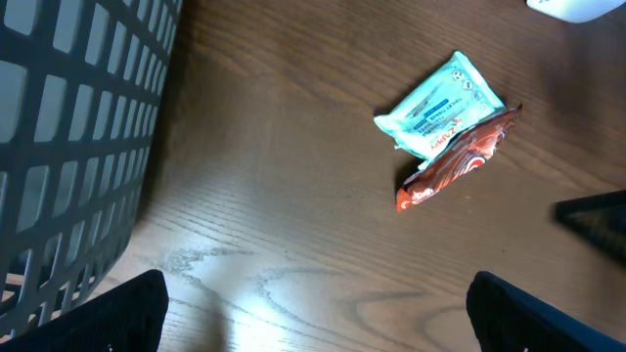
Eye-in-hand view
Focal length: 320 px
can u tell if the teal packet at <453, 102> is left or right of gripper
Right

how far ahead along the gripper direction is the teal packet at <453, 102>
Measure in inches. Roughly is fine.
11 in

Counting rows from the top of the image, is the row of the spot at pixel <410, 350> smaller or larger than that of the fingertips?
Larger

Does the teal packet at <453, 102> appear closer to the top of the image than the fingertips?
Yes

